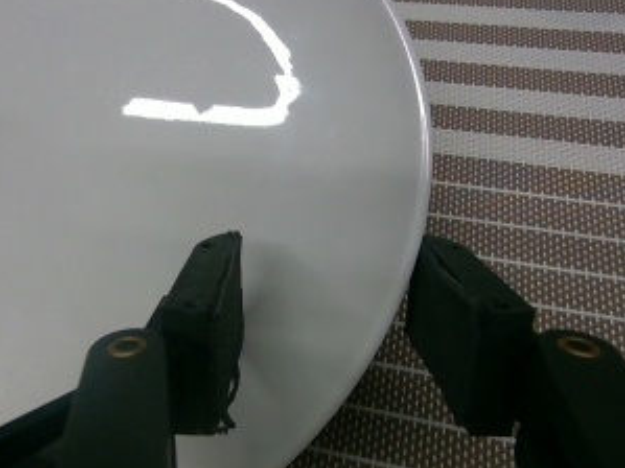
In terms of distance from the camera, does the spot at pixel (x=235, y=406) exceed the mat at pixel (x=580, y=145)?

no

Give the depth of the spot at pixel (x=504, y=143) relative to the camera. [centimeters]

16.2 centimeters

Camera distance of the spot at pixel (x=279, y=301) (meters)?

0.096 meters

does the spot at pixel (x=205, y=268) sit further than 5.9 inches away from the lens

no

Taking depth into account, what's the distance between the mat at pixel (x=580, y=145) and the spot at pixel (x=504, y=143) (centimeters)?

2.5 centimeters

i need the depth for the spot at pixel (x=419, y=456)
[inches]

4.7 inches

